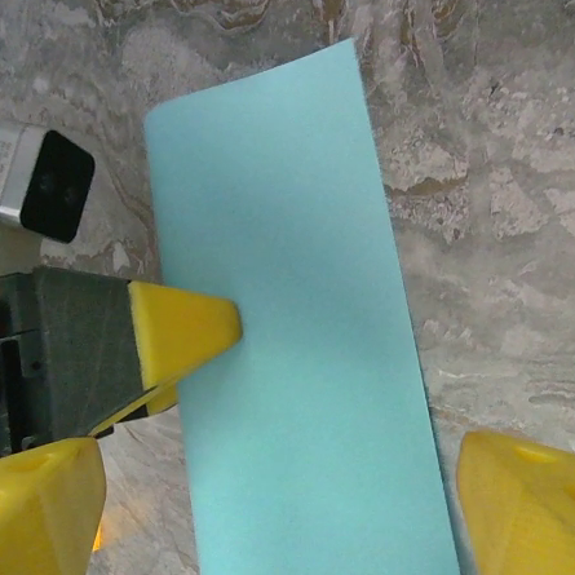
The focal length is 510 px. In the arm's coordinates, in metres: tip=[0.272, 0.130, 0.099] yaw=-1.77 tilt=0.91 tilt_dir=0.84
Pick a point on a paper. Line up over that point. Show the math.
Paper: pixel (315, 474)
Going straight down, the gripper lands at: (488, 377)
Offset right in the picture ≈ -0.054 m
Offset up in the picture ≈ -0.040 m
Picture right, in the arm's axes = (cos(yaw), sin(yaw)) = (cos(-1.77), sin(-1.77)) = (-0.198, -0.980)
Picture up, in the arm's axes = (-sin(yaw), cos(yaw)) = (0.980, -0.198)
Move = offset right * picture right + offset up * picture up = -0.054 * (-0.198, -0.980) + (-0.040) * (0.980, -0.198) = (-0.029, 0.061) m
New position = tip + move = (0.272, 0.130) + (-0.029, 0.061) = (0.243, 0.191) m
Distance to move = sqrt((-0.029)^2 + 0.061^2) = 0.068 m
Lined up before moving (within 0.02 m)? 0.068 >= 0.02, so no
